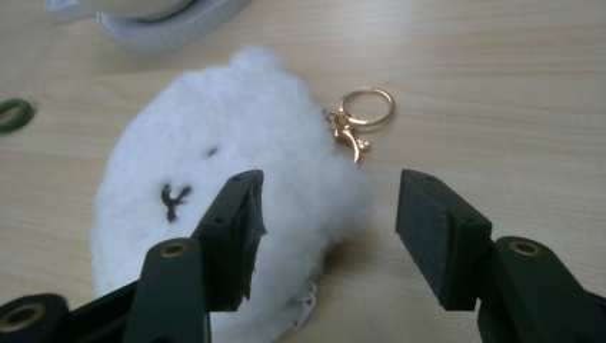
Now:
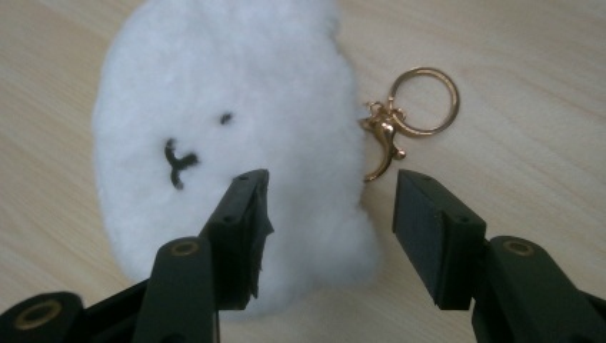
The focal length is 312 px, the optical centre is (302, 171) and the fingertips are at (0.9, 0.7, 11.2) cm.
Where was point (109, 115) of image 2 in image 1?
[111, 181]
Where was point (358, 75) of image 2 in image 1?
[312, 92]
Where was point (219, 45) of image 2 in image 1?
[201, 102]
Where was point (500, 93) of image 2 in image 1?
[425, 86]
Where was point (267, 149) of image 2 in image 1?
[252, 158]
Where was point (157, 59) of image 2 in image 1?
[155, 129]
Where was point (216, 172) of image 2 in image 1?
[208, 193]
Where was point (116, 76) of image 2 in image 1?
[120, 153]
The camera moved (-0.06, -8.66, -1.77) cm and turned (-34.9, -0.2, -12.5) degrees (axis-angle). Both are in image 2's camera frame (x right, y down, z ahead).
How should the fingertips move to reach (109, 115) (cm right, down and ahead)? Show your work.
Same point in image 1: (111, 181)
Lens distortion: small
Corrected for the turn = (111, 181) rotated by (34.9, 0.2, 12.5) degrees = (93, -88)
Parallax in y = -88 − 115 = -203 px
Pixels from centre = -88 − 171 = -259 px
Depth = (focal length × move down − pixels from centre × move ahead) ÷ parallax = (312 × (-8.66) − (-259) × (-1.77)) ÷ (-203) = (-2701.92 − 458.43) ÷ (-203) = -3160.35 ÷ (-203) = 15.6 cm
Right of the camera ≈ -9.8 cm
Down from the camera ≈ -2.8 cm
From the fingertips = (right, down, depth) − fingertips = (-9.8, -2.8, 15.6) − (0.9, 0.7, 11.2) = (-10.7, -3.5, 4.4) cm
Would closing now pinch that exact spot? no
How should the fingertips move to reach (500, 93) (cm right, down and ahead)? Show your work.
Same point in image 1: (425, 86)
Lens distortion: small
Corrected for the turn = (425, 86) rotated by (34.9, 0.2, 12.5) degrees = (532, -147)
Parallax in y = -147 − 93 = -240 px
Pixels from centre = -147 − 171 = -318 px
Depth = (focal length × move down − pixels from centre × move ahead) ÷ parallax = (312 × (-8.66) − (-318) × (-1.77)) ÷ (-240) = (-2701.92 − 562.86) ÷ (-240) = -3264.78 ÷ (-240) = 13.6 cm
Right of the camera = (x − centre x) × depth ÷ focal length = (500 − 302) × 13.6 ÷ 312 = 8.6 cm
Down from the camera = (y − centre y) × depth ÷ focal length = (93 − 171) × 13.6 ÷ 312 = -3.4 cm
From the fingertips = (right, down, depth) − fingertips = (8.6, -3.4, 13.6) − (0.9, 0.7, 11.2) = (7.7, -4.1, 2.4) cm
Would closing now pinch that exact spot? no
